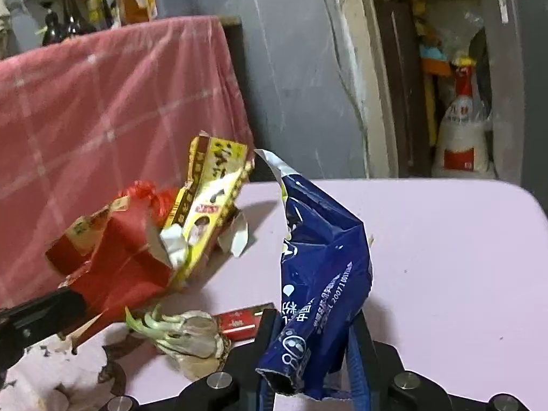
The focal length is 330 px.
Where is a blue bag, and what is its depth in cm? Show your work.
Pixel: (322, 271)
Endpoints: (280, 275), (372, 275)
Size in the image = 372 - 280 = 92 px
Actual size ≈ 3.3 cm
Distance = focal length × actual size / size in the image = 330 × 3.3 / 92 = 11.8 cm
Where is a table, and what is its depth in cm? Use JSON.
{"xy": [472, 261], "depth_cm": 19.9}
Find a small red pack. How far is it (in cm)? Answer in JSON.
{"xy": [242, 320], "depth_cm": 18.8}
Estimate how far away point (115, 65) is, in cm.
33.1
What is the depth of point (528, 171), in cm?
80.9
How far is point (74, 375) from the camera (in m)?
0.171
